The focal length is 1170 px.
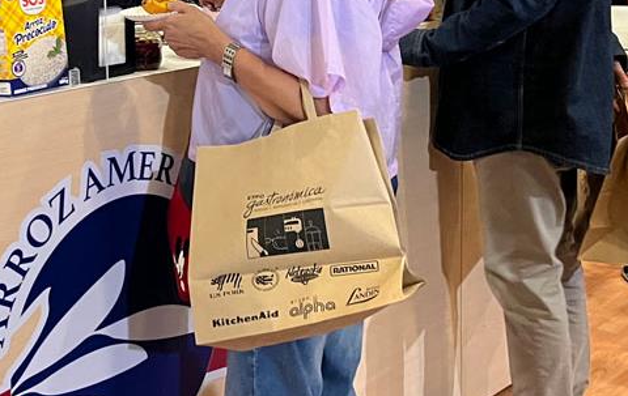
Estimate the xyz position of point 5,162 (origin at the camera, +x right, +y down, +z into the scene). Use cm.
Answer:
(-50, -6, 187)

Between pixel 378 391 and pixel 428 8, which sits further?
pixel 378 391

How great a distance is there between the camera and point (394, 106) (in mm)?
2116

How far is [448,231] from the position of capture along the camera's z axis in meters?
3.01

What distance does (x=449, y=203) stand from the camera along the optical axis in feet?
9.85

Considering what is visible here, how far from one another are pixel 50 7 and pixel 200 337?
61 cm

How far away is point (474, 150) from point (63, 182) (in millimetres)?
1012

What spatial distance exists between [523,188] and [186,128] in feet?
2.69

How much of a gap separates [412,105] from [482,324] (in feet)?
2.39

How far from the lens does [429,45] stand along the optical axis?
251 centimetres

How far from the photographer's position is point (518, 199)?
265 centimetres

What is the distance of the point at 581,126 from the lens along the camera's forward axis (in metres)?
2.53

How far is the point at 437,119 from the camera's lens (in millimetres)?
2735

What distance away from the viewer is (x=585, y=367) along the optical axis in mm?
2988

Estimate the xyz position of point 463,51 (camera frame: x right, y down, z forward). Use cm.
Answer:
(31, -31, 247)

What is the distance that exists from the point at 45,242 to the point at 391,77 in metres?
0.68

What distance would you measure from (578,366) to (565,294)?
0.19 m

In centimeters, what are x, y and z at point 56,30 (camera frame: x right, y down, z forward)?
(-44, -28, 194)

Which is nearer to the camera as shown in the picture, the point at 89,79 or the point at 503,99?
the point at 89,79

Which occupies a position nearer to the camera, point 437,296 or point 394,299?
point 394,299

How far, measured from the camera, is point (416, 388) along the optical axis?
9.94 feet
